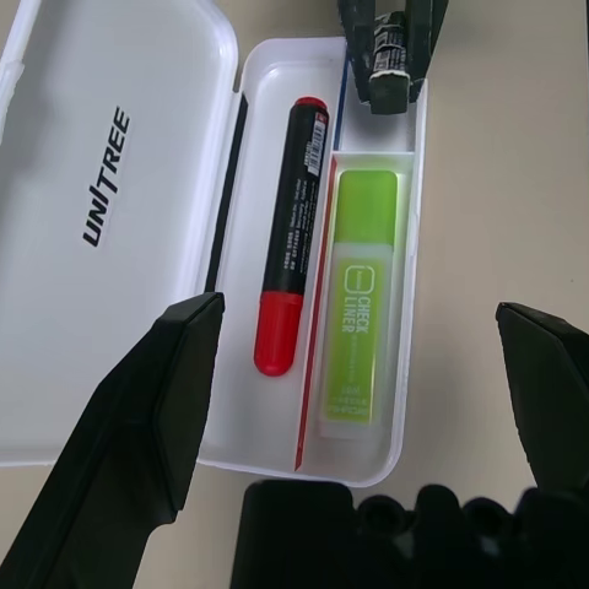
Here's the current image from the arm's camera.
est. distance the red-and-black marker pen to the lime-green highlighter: 0.04 m
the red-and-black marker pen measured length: 0.13 m
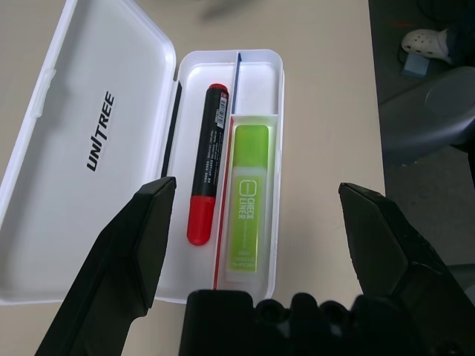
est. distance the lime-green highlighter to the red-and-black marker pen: 0.04 m
